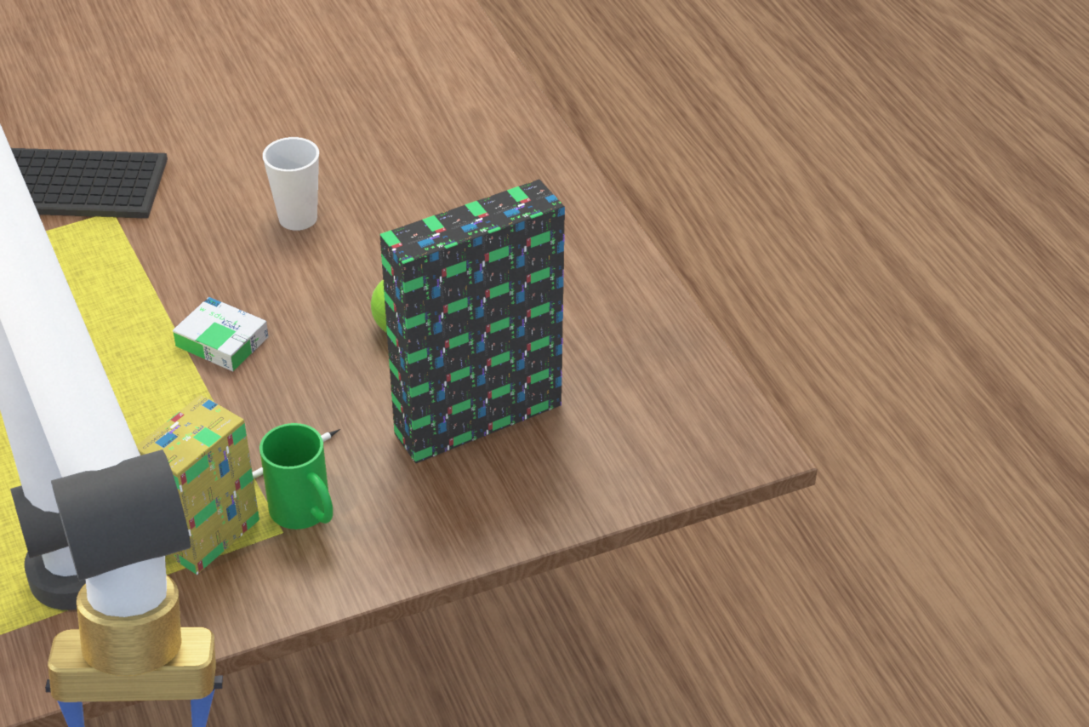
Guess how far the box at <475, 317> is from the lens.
1.99 m
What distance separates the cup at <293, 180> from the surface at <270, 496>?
0.51 m
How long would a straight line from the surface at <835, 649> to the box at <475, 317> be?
1.13 m
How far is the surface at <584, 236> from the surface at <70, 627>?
0.86 m
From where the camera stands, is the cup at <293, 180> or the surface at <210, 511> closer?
the surface at <210, 511>
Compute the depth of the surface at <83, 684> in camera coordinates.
1.35 m
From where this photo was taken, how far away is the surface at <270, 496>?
2.00 m
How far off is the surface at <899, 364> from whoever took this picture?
3.32 m
